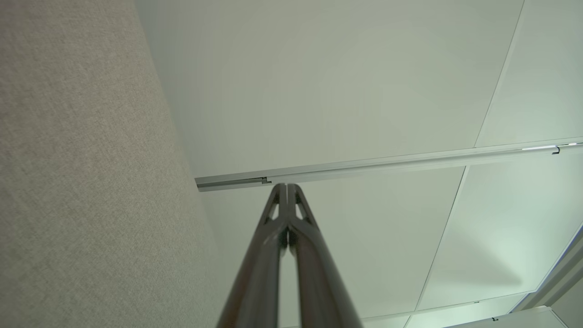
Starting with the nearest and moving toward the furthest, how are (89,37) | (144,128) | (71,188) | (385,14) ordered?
(71,188) < (89,37) < (144,128) < (385,14)

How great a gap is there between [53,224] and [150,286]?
5.23 inches

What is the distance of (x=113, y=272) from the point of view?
0.631 feet

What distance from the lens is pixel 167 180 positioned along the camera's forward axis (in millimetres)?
312

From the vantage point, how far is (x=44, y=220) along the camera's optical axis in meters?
0.140

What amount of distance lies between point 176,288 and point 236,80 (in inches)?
16.40

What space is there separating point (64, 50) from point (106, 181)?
0.110m

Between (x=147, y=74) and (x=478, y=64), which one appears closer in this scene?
(x=147, y=74)

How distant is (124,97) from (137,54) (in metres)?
0.077

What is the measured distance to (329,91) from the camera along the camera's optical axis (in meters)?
0.543

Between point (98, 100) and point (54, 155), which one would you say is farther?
point (98, 100)

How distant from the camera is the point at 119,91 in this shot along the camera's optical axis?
23.0 cm

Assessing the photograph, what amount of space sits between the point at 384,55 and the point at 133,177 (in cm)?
53.9

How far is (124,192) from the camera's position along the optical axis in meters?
0.219

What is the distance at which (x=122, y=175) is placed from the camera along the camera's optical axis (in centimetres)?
22.0

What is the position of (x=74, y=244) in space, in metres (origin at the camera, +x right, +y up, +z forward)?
(-0.160, -0.064, 0.159)

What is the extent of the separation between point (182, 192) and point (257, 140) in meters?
0.269

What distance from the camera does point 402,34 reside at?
49.6 cm

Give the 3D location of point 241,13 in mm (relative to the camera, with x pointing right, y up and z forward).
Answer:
(-102, 298, 459)

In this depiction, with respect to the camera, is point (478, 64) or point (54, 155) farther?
point (478, 64)

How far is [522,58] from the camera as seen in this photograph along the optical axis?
1.726 ft

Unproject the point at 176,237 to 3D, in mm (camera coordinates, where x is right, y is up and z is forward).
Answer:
(-160, -111, 312)

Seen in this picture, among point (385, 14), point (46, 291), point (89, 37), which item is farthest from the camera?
point (385, 14)
